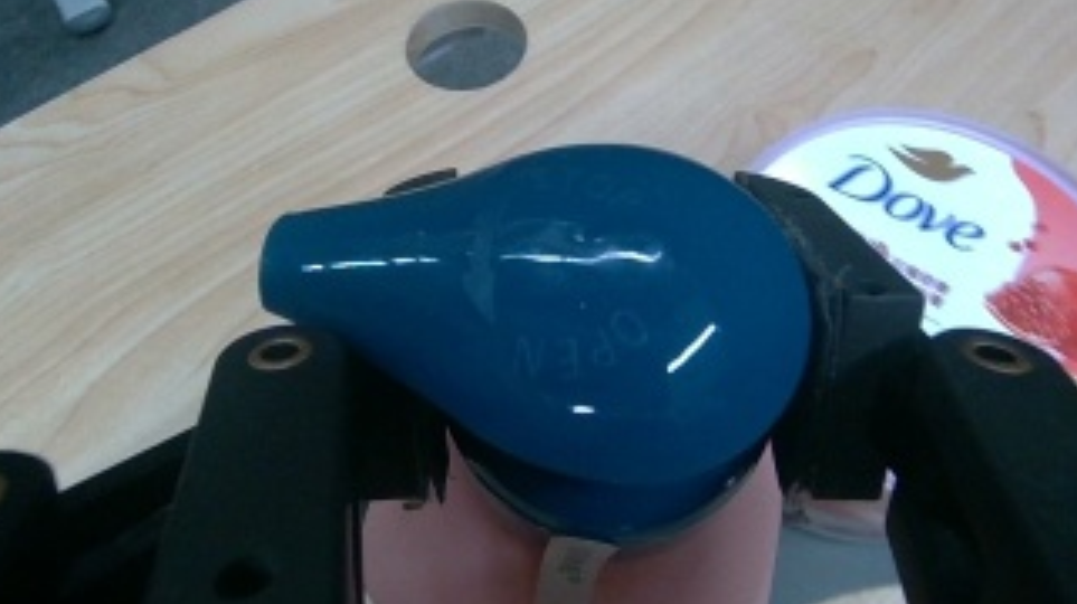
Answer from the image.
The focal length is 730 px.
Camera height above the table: 224 millimeters
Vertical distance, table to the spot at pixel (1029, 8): 0 millimeters
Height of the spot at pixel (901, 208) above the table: 72 millimeters
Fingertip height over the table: 122 millimeters
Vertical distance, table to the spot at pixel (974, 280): 72 millimeters
